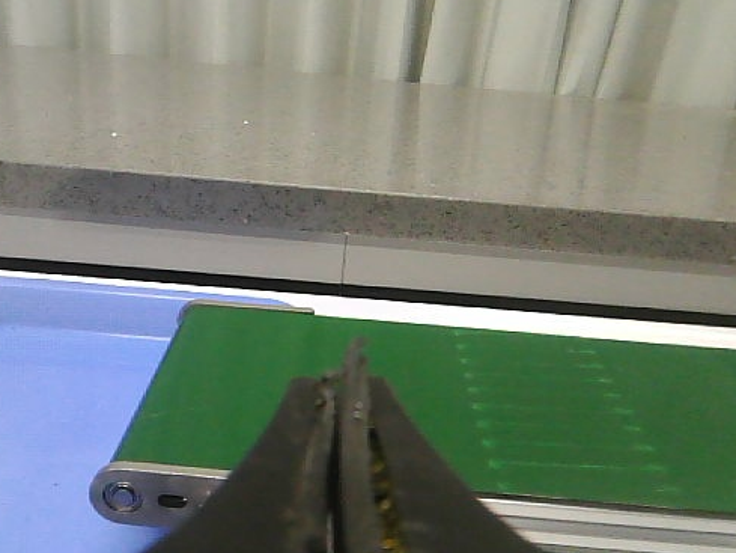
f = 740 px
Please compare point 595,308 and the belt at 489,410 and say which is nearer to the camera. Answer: The belt at 489,410
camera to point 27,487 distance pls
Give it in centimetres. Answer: 37.6 cm
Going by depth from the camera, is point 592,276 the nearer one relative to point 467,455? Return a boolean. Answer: False
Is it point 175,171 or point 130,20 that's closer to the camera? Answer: Point 175,171
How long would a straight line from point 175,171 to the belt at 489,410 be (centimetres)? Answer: 34.6 cm
